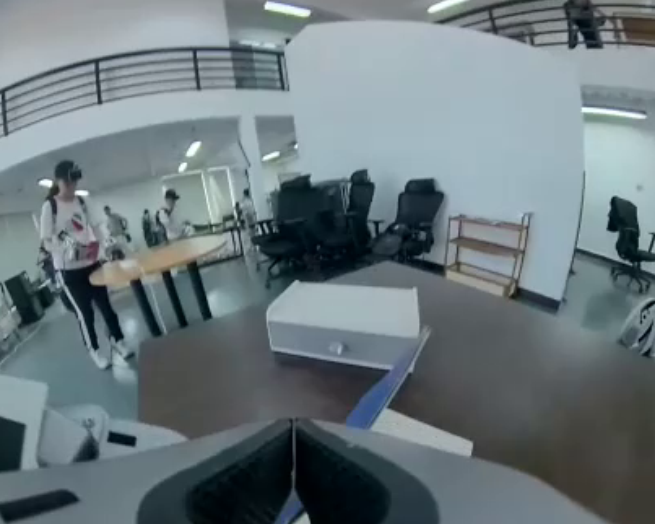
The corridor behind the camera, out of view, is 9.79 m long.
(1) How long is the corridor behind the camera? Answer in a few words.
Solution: 9.79 m
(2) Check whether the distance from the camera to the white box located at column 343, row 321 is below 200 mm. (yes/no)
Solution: No.
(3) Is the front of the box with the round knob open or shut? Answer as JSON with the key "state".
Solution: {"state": "shut"}
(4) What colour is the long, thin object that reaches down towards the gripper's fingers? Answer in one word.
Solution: Blue
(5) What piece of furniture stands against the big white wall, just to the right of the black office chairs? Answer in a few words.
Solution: a small wooden shelf
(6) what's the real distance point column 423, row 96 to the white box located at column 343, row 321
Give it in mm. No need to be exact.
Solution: 2892 mm.
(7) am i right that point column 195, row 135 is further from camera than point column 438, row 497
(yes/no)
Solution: Yes.
